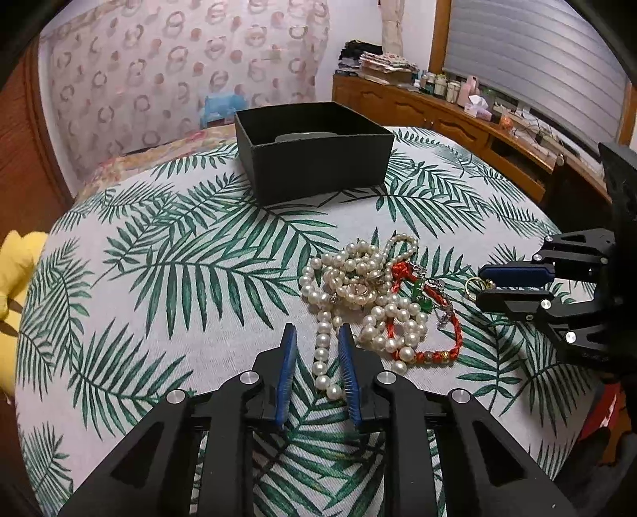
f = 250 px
distance from camera to the spot at pixel <211, 344>: 124 mm
3D dist the spot at pixel <211, 344> to the spot at pixel <308, 469>: 84 mm
viewer distance to the spot at pixel <430, 440>: 94 mm
